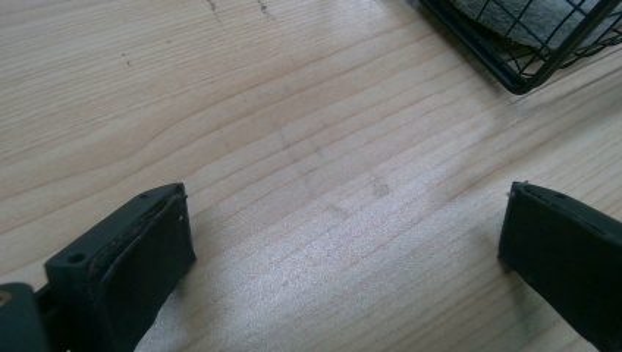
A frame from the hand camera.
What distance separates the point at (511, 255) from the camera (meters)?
approximately 0.086 m
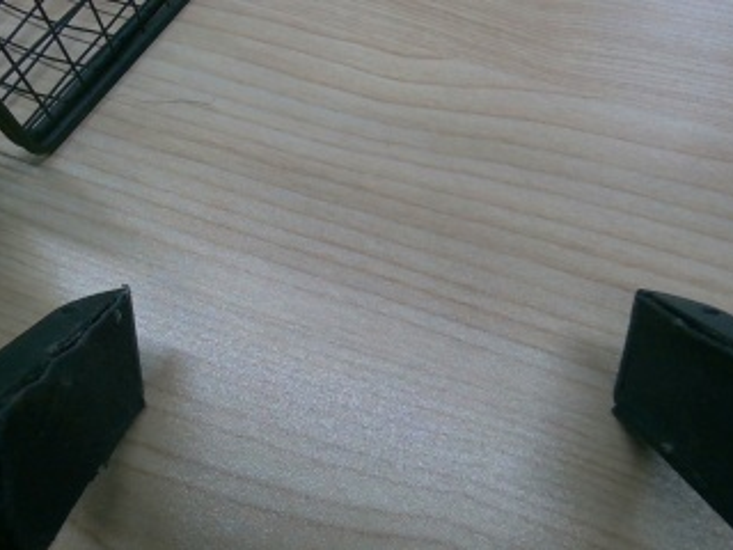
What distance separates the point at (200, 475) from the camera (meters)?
approximately 0.089 m
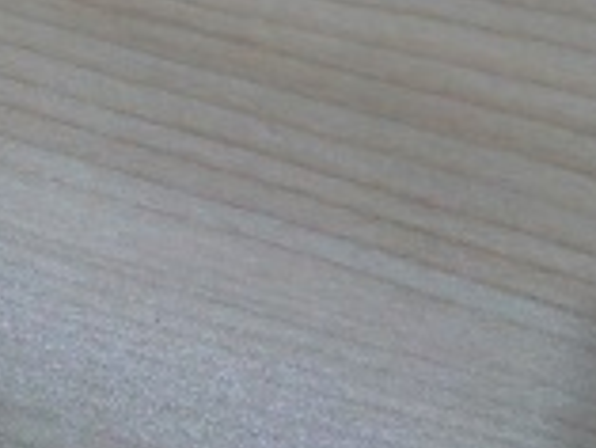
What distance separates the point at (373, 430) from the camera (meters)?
approximately 0.097 m
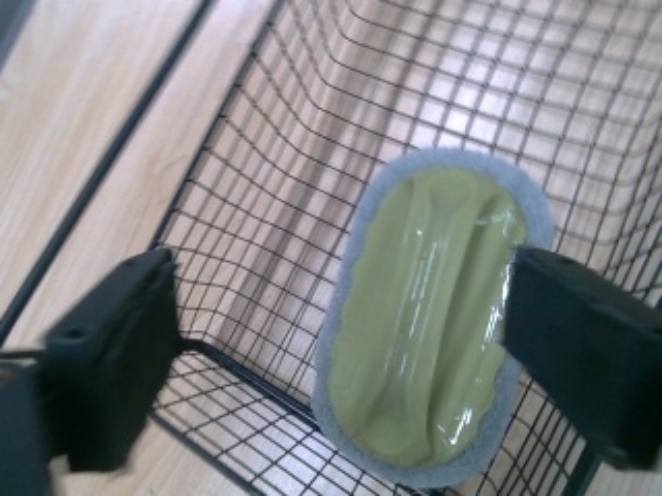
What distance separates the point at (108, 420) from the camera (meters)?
approximately 0.062 m
